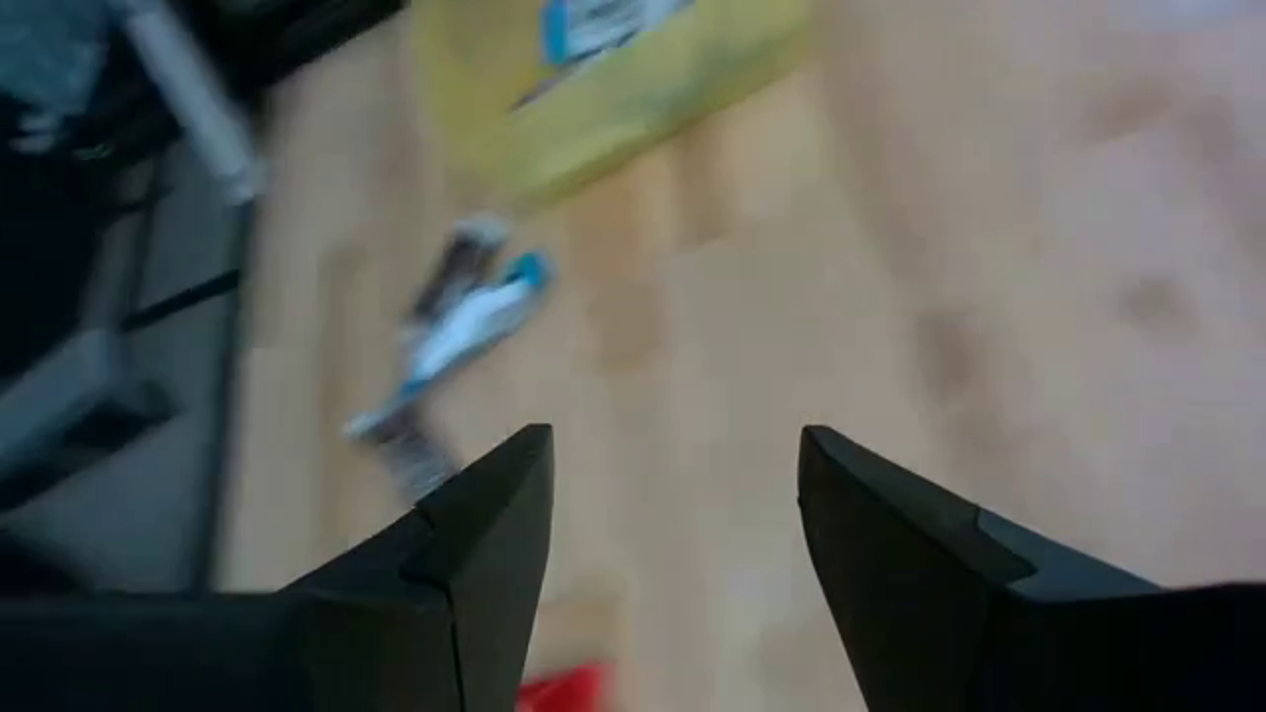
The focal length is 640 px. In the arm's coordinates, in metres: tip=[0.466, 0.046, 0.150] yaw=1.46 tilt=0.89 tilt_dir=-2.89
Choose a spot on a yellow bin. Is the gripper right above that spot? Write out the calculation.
Yellow bin: pixel (539, 145)
Where the gripper would land: (827, 568)
Offset right in the image ≈ -0.110 m
Offset up in the image ≈ 0.207 m
Image right, in the arm's axes = (cos(yaw), sin(yaw)) = (cos(1.46), sin(1.46)) = (0.111, 0.994)
Image up, in the arm's axes = (-sin(yaw), cos(yaw)) = (-0.994, 0.111)
Move = offset right × image right + offset up × image up = -0.110 × (0.111, 0.994) + 0.207 × (-0.994, 0.111) = (-0.218, -0.086) m
Goal = tip + move = (0.466, 0.046) + (-0.218, -0.086) = (0.248, -0.040) m
Length of the move = √((-0.218)² + (-0.086)²) = 0.234 m
Lined up (within 0.02 m)? 0.234 ≥ 0.02, so no
